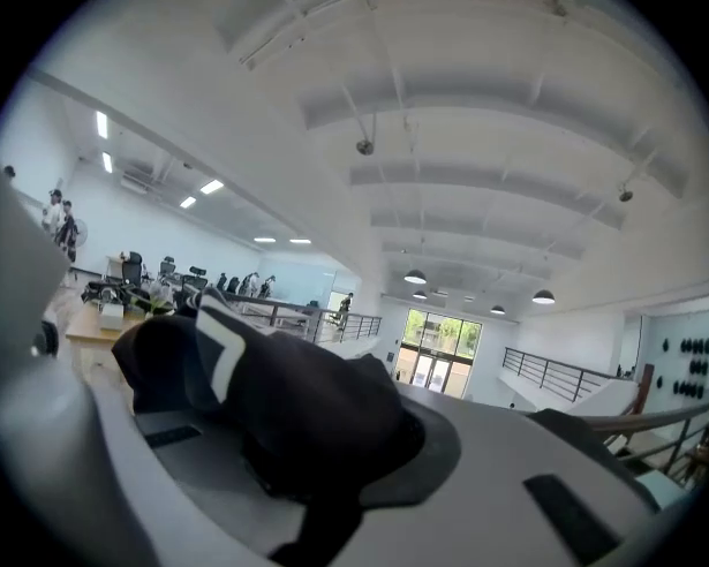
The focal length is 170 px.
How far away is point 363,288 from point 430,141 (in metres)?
4.622

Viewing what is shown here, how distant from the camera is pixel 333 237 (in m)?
3.605

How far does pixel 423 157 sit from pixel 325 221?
2.057 meters

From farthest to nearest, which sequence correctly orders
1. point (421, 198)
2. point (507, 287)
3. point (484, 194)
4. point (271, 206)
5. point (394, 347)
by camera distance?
1. point (394, 347)
2. point (507, 287)
3. point (421, 198)
4. point (484, 194)
5. point (271, 206)

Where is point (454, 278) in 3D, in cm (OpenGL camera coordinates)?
(380.3, 22.0, -604.8)

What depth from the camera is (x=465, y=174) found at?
2361 millimetres

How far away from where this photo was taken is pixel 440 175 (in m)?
2.570

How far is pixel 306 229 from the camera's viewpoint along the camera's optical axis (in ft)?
9.422

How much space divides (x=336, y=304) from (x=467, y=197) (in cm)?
514.7

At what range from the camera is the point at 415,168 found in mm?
2550

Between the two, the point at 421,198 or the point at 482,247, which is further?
the point at 482,247

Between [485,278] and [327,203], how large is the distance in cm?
558.4

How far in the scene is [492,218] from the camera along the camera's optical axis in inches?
118.89

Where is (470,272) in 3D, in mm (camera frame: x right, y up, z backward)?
(3967, 403, -5268)

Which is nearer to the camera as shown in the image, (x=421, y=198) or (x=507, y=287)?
(x=421, y=198)

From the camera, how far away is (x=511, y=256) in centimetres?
373.2

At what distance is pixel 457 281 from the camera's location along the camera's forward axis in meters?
6.055

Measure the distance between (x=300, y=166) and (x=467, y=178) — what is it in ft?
8.911

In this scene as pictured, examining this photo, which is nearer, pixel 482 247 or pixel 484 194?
pixel 484 194

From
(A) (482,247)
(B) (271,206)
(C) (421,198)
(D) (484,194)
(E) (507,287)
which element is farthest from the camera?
(E) (507,287)

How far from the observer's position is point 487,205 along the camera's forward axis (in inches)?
109.24

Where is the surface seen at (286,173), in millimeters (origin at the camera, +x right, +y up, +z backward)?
(-964, 1563, -2165)

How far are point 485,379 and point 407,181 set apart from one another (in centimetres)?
775.9
